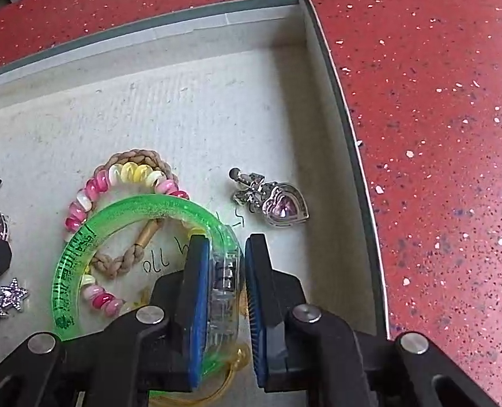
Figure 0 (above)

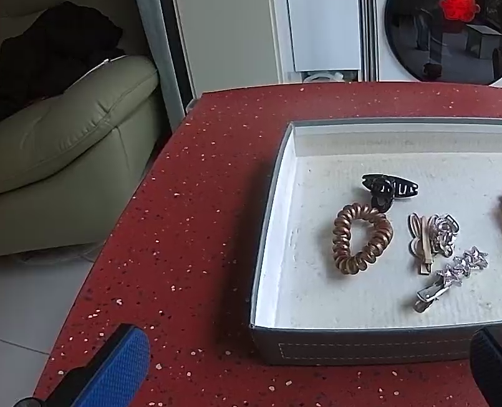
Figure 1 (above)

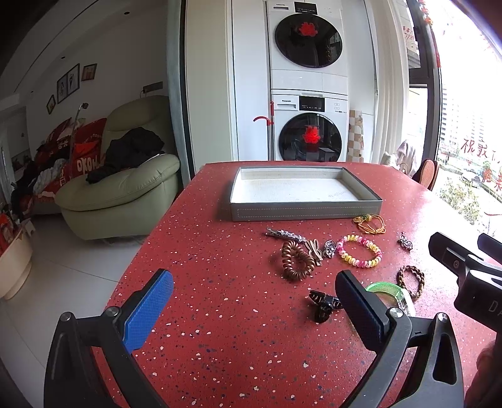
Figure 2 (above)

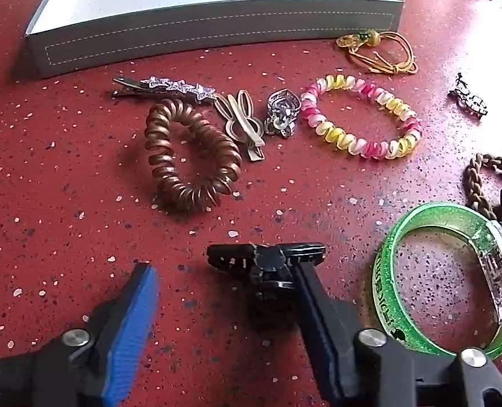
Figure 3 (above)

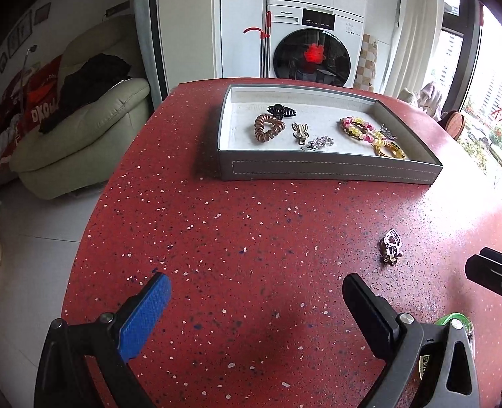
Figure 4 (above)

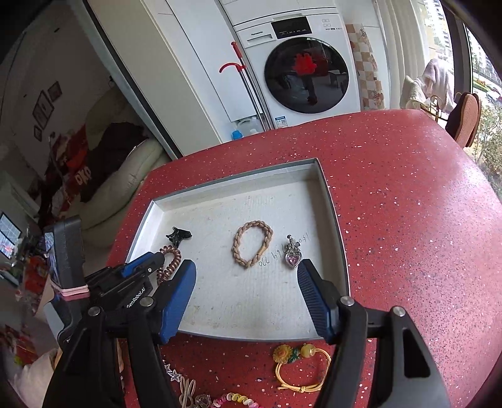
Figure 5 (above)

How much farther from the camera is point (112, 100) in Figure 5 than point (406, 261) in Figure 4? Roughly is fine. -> 886 millimeters
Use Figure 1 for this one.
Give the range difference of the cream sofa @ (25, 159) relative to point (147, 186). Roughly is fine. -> 485 millimeters
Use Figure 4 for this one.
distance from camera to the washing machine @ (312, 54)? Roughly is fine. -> 962 millimeters
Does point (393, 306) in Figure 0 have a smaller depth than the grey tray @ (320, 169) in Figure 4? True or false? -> True
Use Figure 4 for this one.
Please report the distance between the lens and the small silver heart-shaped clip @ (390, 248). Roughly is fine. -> 145 millimeters
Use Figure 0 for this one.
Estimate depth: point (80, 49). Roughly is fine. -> 178 millimeters
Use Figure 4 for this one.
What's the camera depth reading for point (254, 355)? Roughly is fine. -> 104 millimeters
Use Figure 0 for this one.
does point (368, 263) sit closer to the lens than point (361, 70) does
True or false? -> True
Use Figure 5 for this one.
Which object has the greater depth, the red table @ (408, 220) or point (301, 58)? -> Point (301, 58)
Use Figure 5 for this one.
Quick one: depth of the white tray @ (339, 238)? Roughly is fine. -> 162 millimeters
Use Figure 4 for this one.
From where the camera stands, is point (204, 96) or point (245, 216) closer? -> Point (245, 216)
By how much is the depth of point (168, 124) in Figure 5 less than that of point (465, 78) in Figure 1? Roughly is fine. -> 216 millimeters
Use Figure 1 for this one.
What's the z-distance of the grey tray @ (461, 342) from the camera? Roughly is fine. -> 156 millimeters
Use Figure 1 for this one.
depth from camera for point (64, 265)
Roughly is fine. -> 1153 millimeters
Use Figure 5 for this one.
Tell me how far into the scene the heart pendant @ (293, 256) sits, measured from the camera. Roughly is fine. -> 195 millimeters
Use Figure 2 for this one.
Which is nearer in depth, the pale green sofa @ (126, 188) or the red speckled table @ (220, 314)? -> The red speckled table
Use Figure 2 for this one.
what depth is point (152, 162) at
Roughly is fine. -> 984 millimeters
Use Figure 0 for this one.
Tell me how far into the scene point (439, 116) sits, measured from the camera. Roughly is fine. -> 156 millimeters
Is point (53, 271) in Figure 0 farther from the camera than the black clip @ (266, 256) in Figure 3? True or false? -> True
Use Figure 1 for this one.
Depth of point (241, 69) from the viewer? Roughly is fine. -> 1009 millimeters
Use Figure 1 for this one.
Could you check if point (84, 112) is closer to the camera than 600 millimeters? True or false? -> False
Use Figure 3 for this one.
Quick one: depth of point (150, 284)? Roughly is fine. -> 109 millimeters
